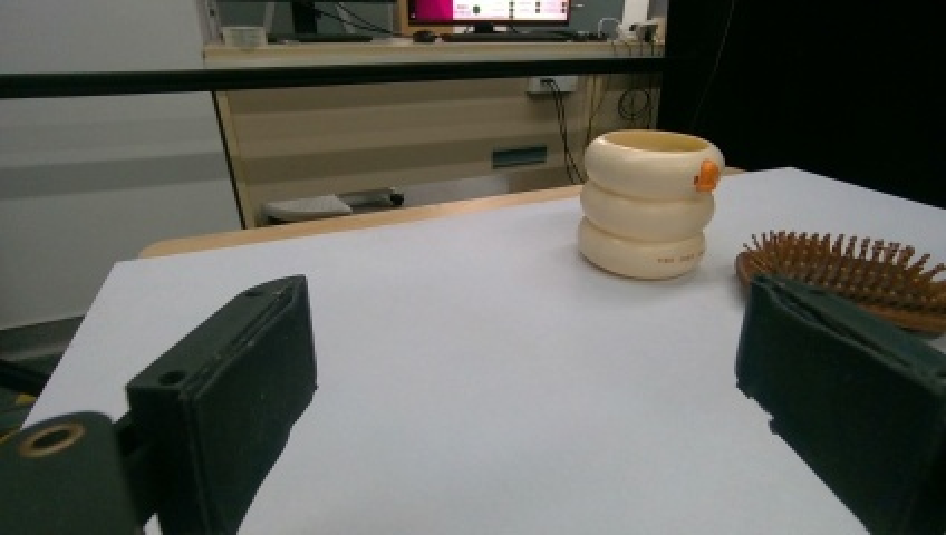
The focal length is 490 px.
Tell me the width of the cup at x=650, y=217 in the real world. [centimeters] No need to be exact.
about 10 cm
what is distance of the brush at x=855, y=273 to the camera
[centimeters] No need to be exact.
about 35 cm
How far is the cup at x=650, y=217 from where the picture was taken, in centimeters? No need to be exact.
about 35 cm
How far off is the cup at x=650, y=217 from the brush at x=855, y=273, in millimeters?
about 152 mm
